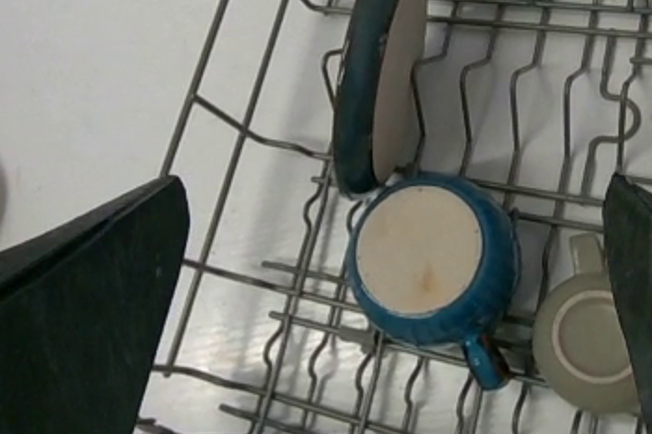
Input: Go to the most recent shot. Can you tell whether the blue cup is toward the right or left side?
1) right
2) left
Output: 1
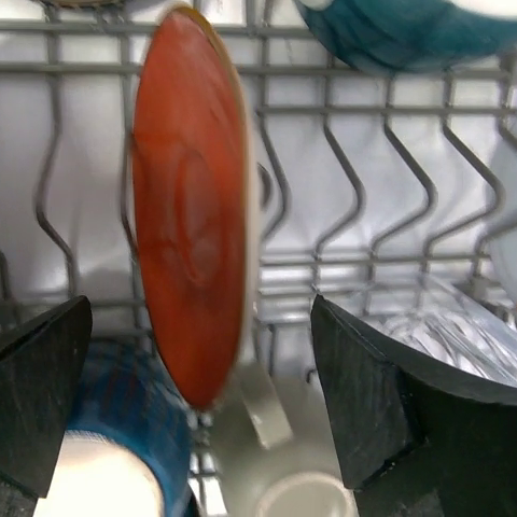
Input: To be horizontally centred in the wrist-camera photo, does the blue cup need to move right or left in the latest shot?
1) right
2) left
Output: 2
